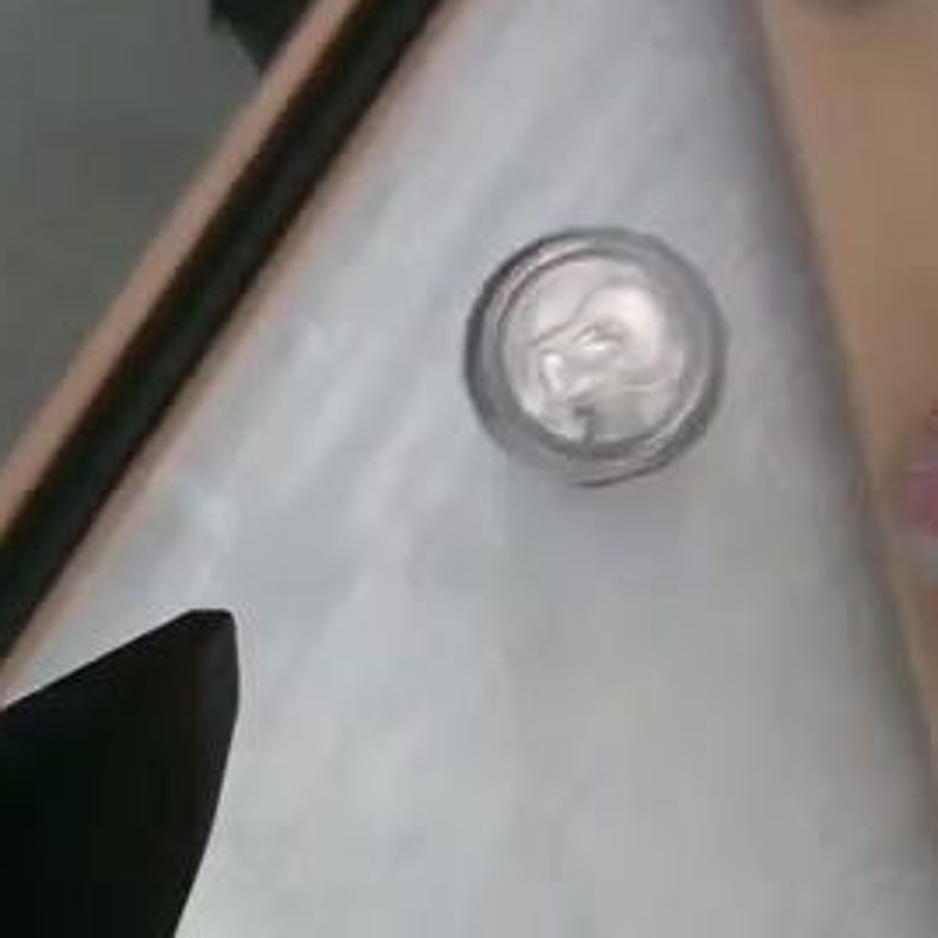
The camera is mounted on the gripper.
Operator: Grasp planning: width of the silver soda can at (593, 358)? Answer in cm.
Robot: 6.1 cm or so.
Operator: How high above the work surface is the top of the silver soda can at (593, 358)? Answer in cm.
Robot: It reaches 12.0 cm.
